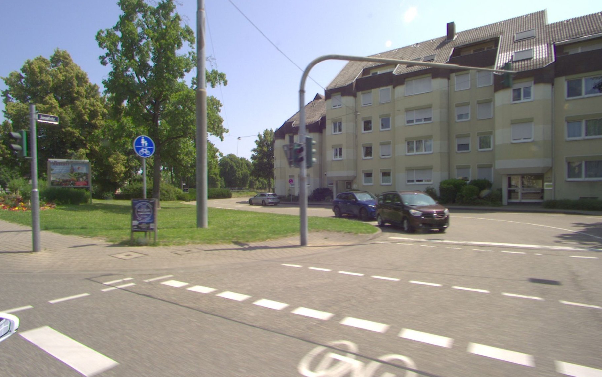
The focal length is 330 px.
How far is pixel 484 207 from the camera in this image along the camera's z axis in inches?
950

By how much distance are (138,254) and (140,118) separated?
63.4 ft

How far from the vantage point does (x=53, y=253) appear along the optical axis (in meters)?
8.04

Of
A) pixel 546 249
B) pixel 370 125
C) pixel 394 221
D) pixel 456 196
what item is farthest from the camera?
pixel 370 125

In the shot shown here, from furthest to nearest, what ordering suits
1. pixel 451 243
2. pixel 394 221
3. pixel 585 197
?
pixel 585 197
pixel 394 221
pixel 451 243

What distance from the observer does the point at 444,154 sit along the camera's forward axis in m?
29.3

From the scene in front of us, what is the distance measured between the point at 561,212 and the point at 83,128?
44.0 meters

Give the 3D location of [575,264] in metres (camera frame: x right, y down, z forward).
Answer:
(6.05, 1.60, 7.06)

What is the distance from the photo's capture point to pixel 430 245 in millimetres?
9755

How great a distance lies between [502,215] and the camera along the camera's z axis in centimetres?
1921

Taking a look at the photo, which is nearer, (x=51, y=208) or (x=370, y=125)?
(x=51, y=208)

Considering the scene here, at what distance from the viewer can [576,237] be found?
1099cm

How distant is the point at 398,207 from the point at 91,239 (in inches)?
437

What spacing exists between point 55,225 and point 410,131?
27.8 meters

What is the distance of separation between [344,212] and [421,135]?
14.1m

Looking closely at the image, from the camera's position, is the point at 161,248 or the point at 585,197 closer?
the point at 161,248

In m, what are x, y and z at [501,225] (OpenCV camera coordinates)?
(9.39, 1.64, 15.02)

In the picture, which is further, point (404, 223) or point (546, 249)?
point (404, 223)

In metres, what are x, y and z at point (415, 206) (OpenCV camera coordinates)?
(4.72, 0.71, 13.28)

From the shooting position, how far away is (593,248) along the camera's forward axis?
348 inches

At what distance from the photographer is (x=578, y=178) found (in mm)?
22183

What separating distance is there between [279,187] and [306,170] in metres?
36.8

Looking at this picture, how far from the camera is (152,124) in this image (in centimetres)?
2537
